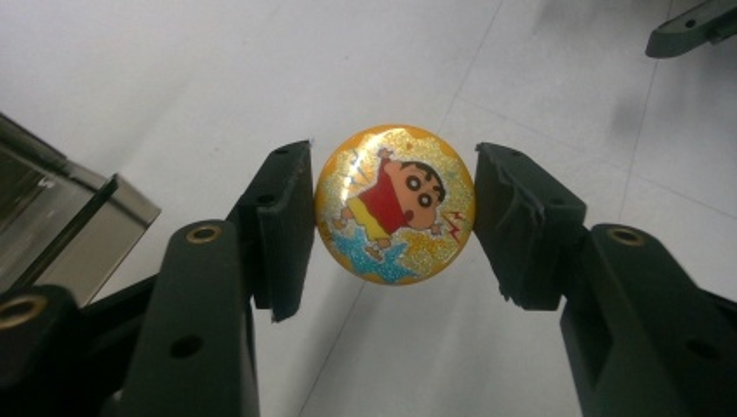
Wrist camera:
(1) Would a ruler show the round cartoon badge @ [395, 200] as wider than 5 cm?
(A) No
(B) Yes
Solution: A
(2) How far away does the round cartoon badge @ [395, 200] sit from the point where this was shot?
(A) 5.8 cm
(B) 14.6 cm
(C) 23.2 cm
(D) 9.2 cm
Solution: D
